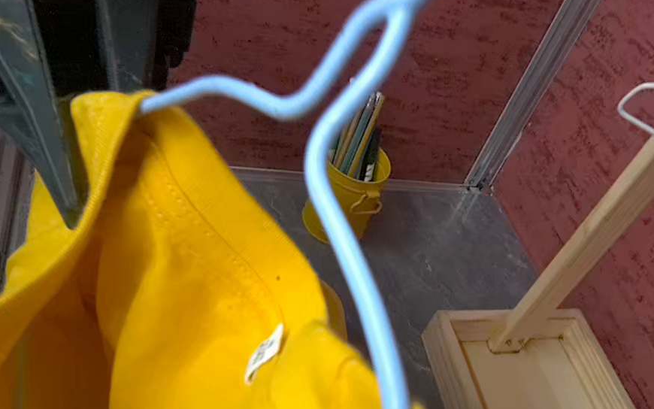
* **pixel (245, 319) z distance from camera (cm):** 14.5
* **pixel (265, 46) z distance from camera (cm):** 72.1
* **pixel (5, 68) z distance from camera (cm):** 17.5
* **pixel (604, 355) z distance from camera (cm):** 67.3
